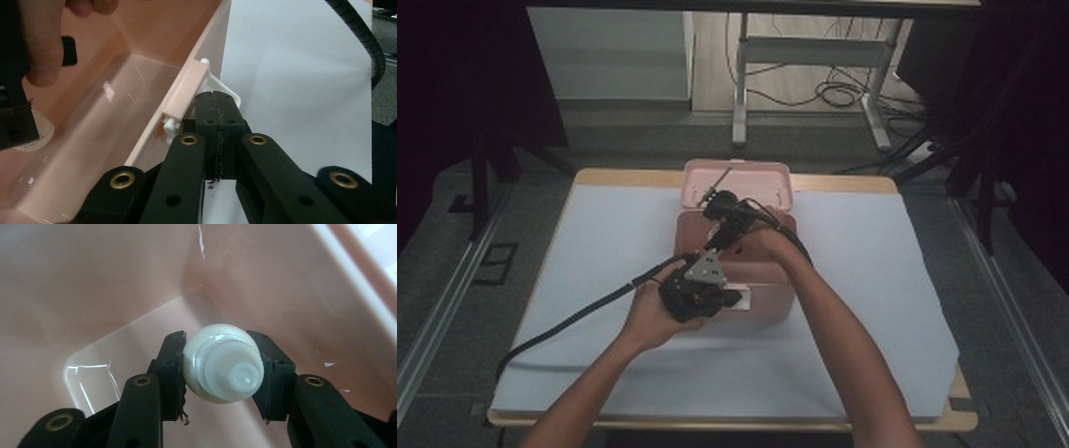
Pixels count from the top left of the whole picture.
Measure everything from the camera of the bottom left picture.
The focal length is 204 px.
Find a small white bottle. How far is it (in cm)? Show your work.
Pixel: (221, 364)
Edge pixels: (183, 364), (262, 364)
Size in pixels = 262 − 183 = 79 px
Actual size ≈ 3.0 cm
Distance = focal length × actual size / size in pixels = 204 × 3.0 / 79 = 7.7 cm
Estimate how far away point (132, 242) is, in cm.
9.4
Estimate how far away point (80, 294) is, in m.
0.109
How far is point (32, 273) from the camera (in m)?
0.081
